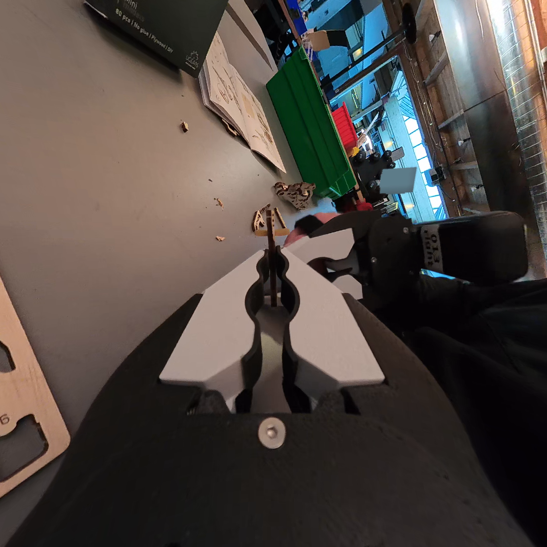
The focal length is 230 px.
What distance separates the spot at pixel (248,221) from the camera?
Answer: about 9.7 in
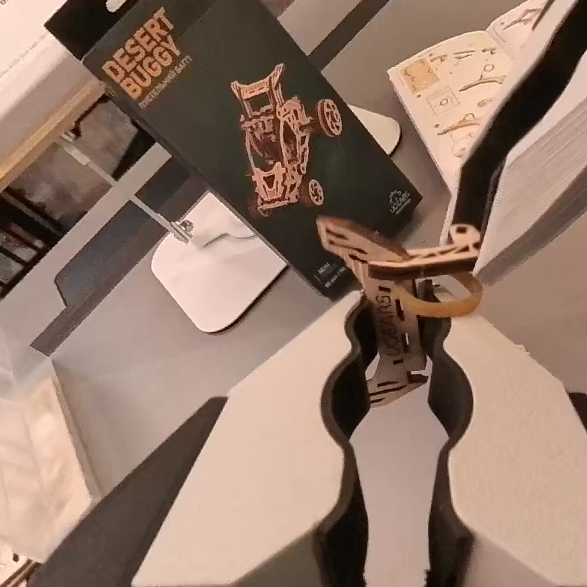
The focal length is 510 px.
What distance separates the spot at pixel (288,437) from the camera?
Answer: about 3.3 in
